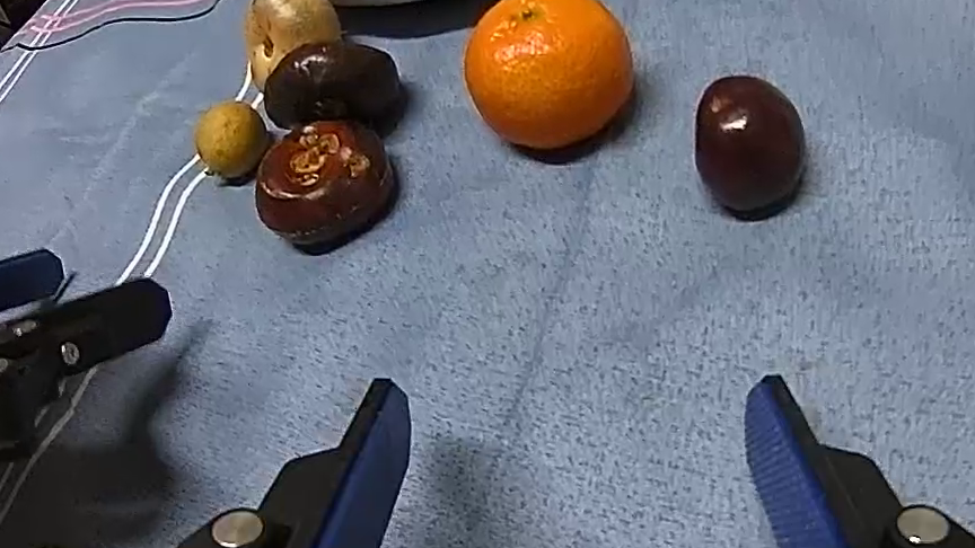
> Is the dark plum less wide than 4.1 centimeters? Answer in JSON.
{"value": true}
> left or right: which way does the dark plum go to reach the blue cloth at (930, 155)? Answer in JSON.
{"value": "right"}
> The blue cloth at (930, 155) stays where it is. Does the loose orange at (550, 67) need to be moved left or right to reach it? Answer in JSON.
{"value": "right"}
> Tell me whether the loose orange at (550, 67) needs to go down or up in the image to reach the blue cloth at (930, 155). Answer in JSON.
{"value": "down"}
